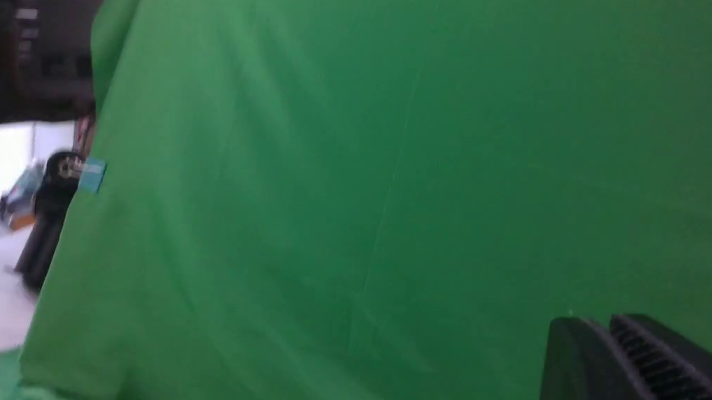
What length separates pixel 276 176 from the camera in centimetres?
70.4

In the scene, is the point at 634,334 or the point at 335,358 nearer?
the point at 634,334

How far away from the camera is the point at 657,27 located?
68.6 cm

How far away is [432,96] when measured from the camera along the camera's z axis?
2.280ft

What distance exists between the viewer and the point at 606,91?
68.8 cm

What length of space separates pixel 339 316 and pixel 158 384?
0.210 metres

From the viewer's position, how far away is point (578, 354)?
10.0 cm

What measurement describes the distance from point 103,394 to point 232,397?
13.6 centimetres

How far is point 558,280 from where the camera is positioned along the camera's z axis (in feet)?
2.274

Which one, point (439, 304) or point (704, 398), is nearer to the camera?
point (704, 398)

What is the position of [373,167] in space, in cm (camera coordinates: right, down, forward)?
(1.9, -3.6, 69.9)

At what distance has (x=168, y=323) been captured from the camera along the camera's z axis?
2.281ft

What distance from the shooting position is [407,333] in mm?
701

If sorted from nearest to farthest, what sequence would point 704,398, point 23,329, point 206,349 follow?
point 704,398 < point 206,349 < point 23,329

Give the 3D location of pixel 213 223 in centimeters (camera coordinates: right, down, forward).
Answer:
(-16.0, 2.7, 70.9)

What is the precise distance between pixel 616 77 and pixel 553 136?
0.307ft

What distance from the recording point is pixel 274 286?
70.7cm

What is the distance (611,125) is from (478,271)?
0.216 metres

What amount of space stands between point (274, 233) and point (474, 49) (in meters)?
0.300

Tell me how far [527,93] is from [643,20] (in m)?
0.147

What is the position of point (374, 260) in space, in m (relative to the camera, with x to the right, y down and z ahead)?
(0.021, 0.067, 0.702)

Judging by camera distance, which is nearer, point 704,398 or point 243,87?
point 704,398

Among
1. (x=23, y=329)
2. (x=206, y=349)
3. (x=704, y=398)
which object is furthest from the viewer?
(x=23, y=329)
